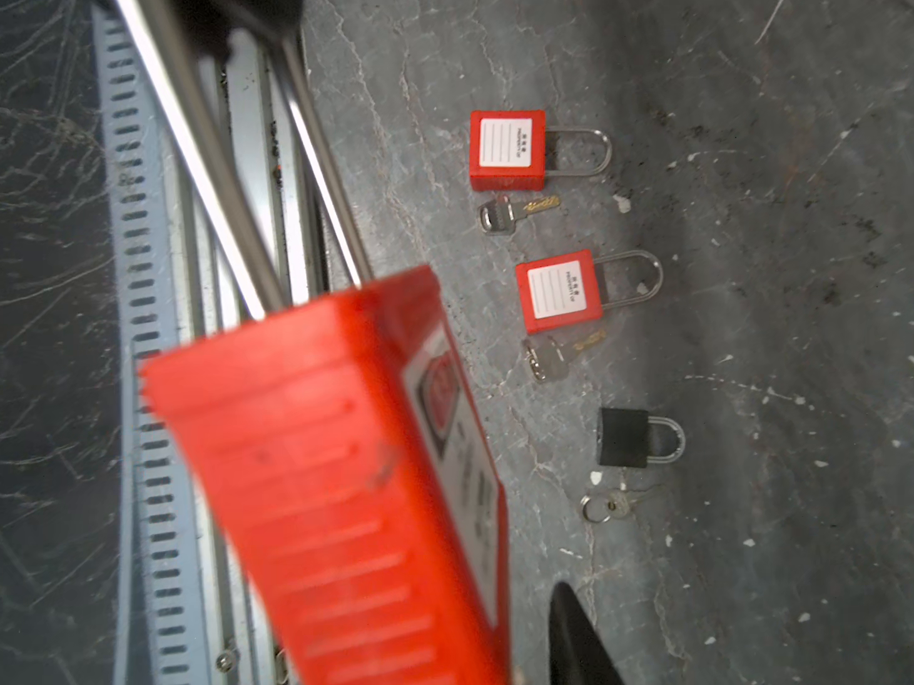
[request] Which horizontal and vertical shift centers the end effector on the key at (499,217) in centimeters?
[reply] Roughly 0.4 centimeters to the right and 4.3 centimeters up.
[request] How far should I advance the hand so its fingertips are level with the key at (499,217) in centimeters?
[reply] 21.5 centimeters ahead.
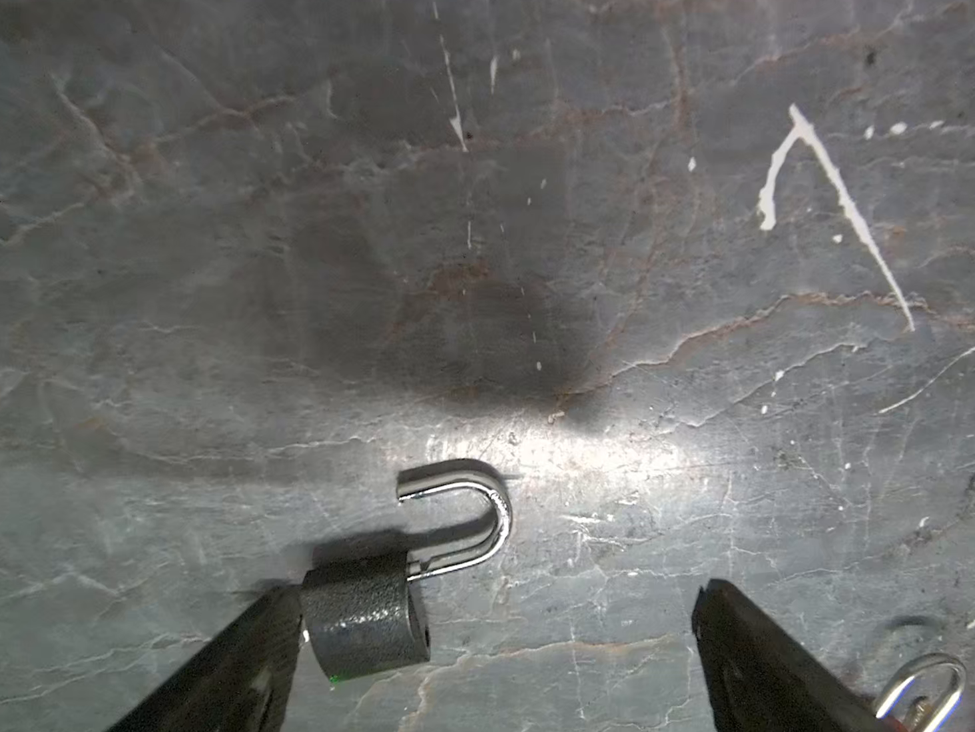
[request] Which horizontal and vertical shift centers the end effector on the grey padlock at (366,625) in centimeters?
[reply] Roughly 3.5 centimeters to the left and 2.6 centimeters down.
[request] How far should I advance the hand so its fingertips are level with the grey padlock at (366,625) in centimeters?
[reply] 1.7 centimeters ahead.
